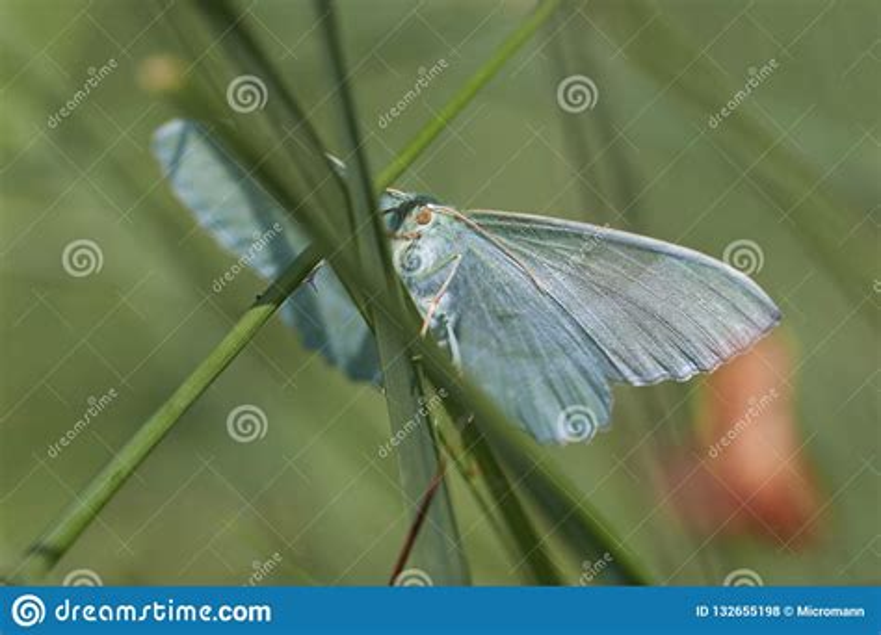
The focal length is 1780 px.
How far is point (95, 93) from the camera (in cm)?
12.3
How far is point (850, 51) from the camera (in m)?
0.123
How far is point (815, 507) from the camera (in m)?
0.113
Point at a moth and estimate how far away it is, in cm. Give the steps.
Location: (499, 294)
Edge pixels: (164, 171), (744, 349)
Size in the image = sqrt((744 - 164)^2 + (349 - 171)^2) = 607 px
Real size ≈ 4.0 cm
Depth = focal length * real size / size in the image = 1780 * 4.0 / 607 = 11.7 cm
